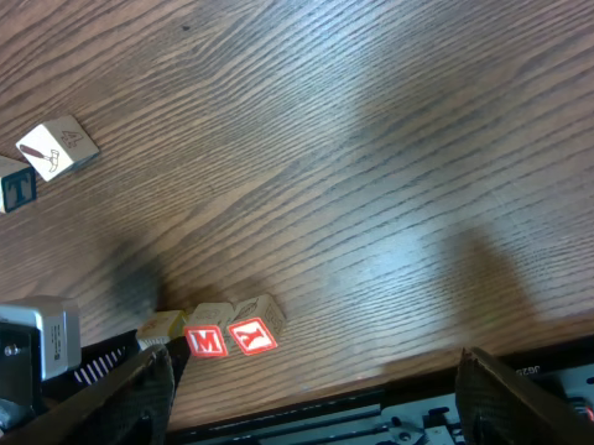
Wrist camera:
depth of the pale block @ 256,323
It's about 29.6 cm away.
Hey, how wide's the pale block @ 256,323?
Around 4.2 cm, I'd say.
